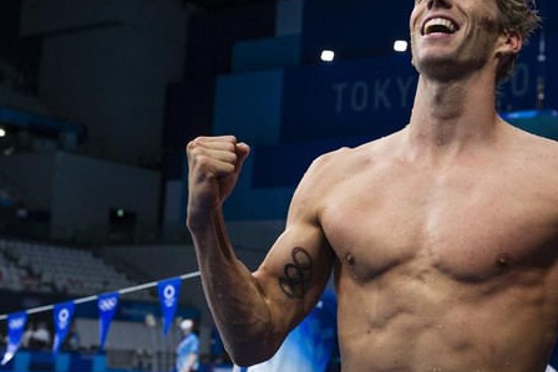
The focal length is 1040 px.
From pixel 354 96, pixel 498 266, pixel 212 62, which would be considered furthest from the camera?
pixel 212 62

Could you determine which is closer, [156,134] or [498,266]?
[498,266]

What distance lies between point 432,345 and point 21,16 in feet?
108

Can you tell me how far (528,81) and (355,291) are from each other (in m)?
20.7

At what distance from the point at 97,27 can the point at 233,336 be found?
29913mm

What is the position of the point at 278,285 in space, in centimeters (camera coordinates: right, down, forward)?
(0, 22, 226)

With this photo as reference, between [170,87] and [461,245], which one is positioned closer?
[461,245]

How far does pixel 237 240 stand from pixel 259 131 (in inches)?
339

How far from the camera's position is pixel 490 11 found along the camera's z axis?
2.25 m

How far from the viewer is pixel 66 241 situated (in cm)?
2936

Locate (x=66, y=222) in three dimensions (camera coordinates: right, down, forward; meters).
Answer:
(-5.99, 1.02, 30.21)

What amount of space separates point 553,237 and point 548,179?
12cm

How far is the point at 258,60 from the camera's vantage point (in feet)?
90.6

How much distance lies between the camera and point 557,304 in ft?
6.67

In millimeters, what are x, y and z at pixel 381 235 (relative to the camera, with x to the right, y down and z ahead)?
(212, 103, 2146)

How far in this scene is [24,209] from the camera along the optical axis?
2938 centimetres

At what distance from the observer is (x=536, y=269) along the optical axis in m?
2.01

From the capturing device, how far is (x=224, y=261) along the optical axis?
2098 millimetres

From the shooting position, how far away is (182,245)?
2755 centimetres

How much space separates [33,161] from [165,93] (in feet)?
13.8

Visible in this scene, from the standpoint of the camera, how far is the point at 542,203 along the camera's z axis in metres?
2.03

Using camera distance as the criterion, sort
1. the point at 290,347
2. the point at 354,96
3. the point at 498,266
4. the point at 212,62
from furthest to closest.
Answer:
the point at 212,62 > the point at 354,96 > the point at 290,347 > the point at 498,266
